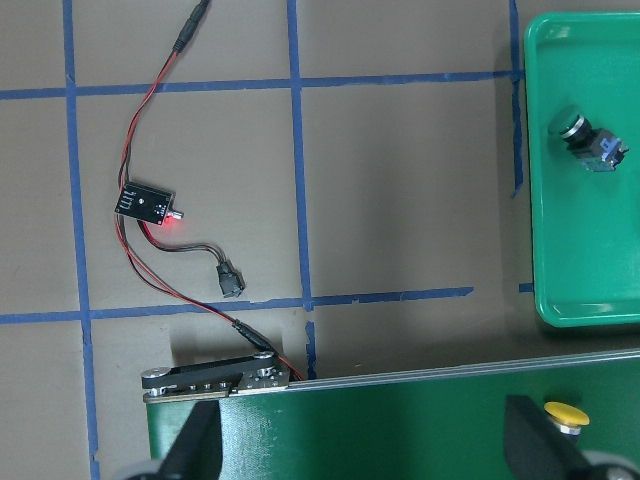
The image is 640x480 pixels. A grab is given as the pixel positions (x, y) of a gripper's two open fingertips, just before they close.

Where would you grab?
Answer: [[144, 230], [160, 180]]

